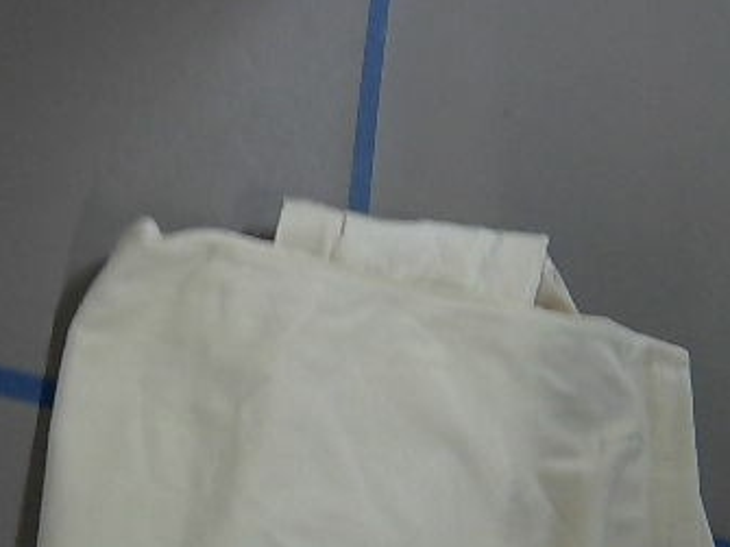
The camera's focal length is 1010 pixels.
- Find the depth of the spot at pixel (x=724, y=375). Answer in inches. Tell me briefly.
- About 19.9 inches from the camera.
- Tell me which of the spot at pixel (x=585, y=173) and the spot at pixel (x=136, y=343) sits nearer to the lens. Tell me briefly.
- Closer: the spot at pixel (x=136, y=343)
- Depth of the spot at pixel (x=439, y=25) from the viewer (inches)? Tell me briefly.
- It's roughly 19.0 inches from the lens.
- What's the range from the camera to the spot at pixel (x=168, y=16) (inches)? Tell me briefly.
- Close to 16.0 inches.
